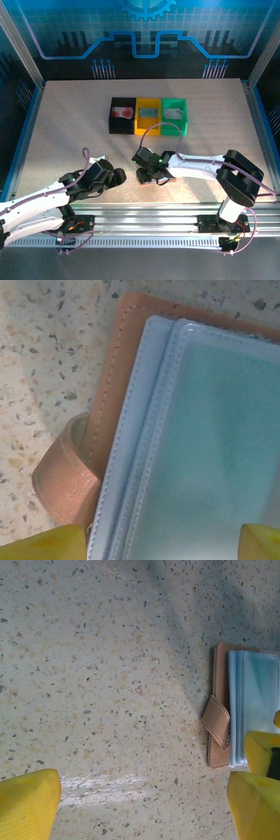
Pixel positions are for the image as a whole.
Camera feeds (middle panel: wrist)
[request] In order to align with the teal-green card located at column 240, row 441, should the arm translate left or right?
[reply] right
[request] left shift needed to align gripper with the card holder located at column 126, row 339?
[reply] yes
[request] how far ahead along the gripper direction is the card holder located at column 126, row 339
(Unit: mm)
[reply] 40 millimetres
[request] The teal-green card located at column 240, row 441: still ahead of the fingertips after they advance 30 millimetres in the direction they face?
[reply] no
